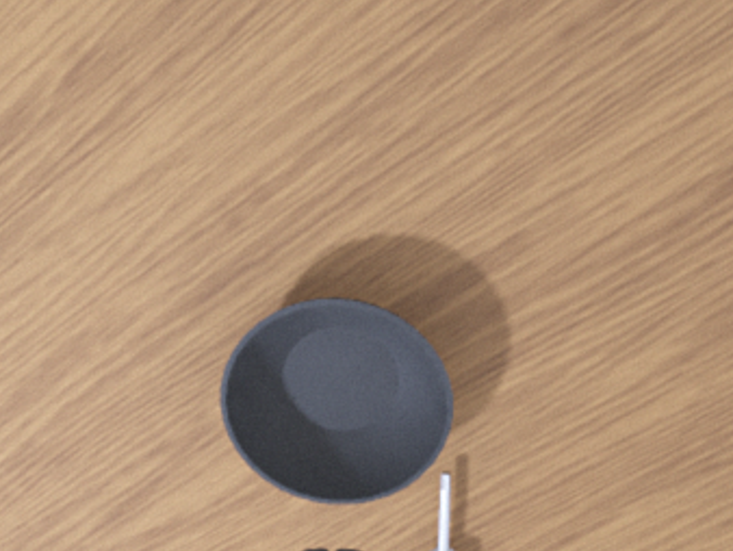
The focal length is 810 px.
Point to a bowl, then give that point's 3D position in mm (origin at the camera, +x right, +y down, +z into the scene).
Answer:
(337, 402), at (-16, 69, 438)

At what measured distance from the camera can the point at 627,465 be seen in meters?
0.447

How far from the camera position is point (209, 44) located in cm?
38.4

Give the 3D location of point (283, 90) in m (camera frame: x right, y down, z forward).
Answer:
(-0.039, -0.085, 0.389)

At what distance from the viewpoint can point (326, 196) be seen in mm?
405

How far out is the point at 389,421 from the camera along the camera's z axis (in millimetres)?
438

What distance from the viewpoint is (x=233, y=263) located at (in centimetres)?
41.9

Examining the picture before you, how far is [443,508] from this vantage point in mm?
447

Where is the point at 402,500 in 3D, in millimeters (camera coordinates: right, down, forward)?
(21, 130, 462)

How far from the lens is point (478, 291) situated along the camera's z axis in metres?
0.417

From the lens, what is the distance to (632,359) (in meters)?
0.426
